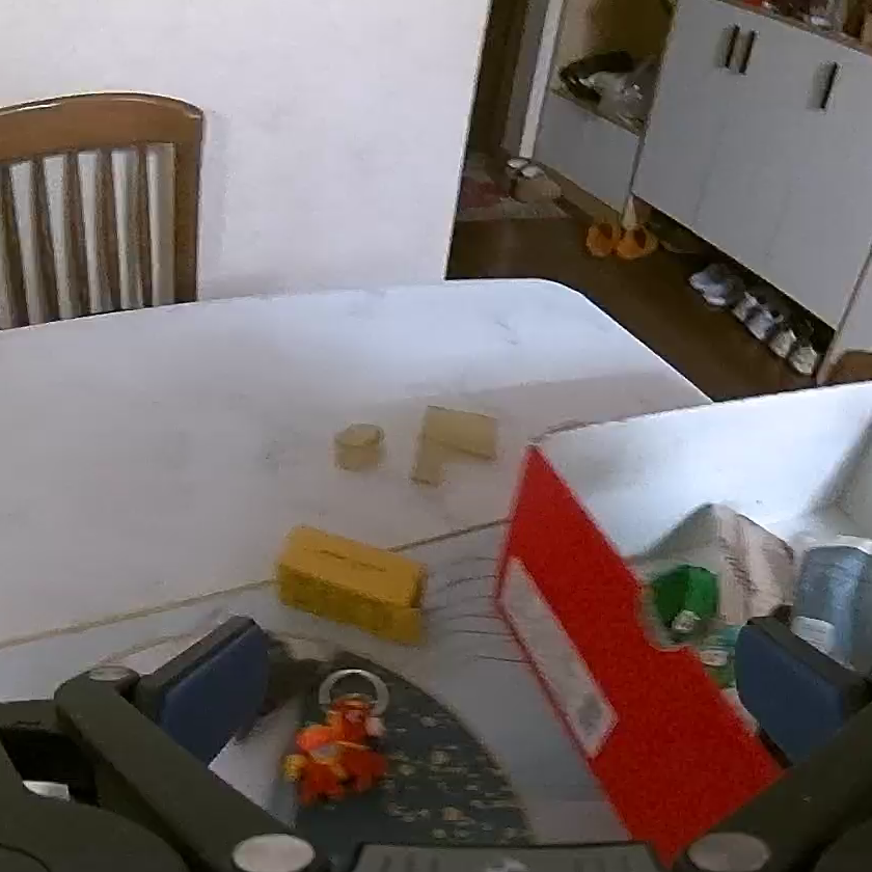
the yellow block seen at (329, 575) grasp width ... 41 millimeters
the yellow block seen at (329, 575) maximum length ... 73 millimeters
depth reading for the yellow block seen at (329, 575) ... 367 millimeters
lens-to-box seen at (860, 458) distance ... 500 millimeters
